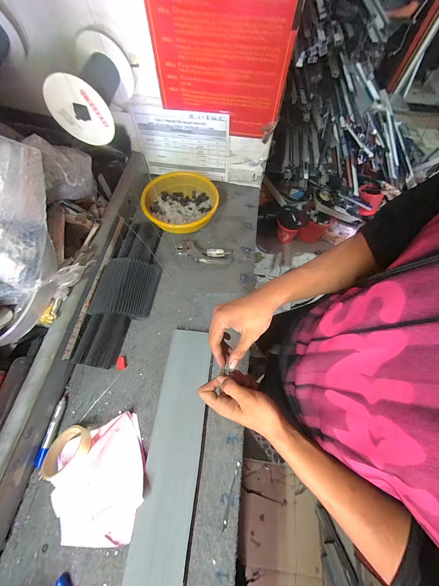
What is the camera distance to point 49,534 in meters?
0.383

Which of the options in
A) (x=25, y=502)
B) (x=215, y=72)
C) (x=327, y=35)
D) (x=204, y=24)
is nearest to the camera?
(x=25, y=502)

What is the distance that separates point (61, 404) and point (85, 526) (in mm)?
222

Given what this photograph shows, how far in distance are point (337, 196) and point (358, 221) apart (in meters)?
0.236

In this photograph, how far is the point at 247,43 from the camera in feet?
1.574

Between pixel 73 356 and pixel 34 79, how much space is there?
0.758 meters

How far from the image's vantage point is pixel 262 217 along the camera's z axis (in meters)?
1.713

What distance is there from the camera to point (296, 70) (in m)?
0.983

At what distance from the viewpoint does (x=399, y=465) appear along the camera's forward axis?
187 mm

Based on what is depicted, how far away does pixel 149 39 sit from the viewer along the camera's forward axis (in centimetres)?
50.3

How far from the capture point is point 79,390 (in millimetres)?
489

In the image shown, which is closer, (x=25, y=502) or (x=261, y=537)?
(x=25, y=502)

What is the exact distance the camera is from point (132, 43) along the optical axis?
0.515 metres

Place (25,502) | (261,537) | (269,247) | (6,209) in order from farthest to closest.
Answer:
(269,247) > (261,537) > (25,502) > (6,209)

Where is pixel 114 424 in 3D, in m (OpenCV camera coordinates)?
(-0.220, 0.275, 0.448)

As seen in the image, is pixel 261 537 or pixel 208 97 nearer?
pixel 208 97

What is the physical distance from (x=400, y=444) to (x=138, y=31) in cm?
87.3

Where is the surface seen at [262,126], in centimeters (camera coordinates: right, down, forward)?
(12.2, -47.5, 61.0)

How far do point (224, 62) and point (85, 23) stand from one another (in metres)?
0.331

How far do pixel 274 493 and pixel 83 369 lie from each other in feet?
3.925

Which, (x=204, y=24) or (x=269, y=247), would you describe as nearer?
(x=204, y=24)

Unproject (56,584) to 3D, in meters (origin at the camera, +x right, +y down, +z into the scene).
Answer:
(-0.268, 0.478, 0.350)

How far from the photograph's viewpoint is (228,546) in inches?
15.09
